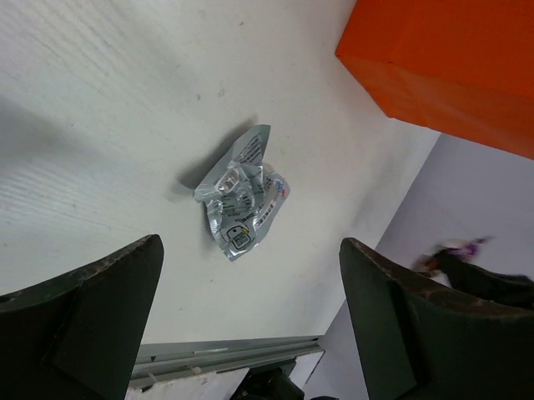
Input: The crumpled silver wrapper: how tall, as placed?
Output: about 2.9 cm
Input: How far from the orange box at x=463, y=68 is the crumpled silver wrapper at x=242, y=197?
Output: about 20.0 cm
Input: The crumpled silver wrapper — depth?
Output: about 25.9 cm
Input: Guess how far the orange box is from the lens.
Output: about 25.3 cm
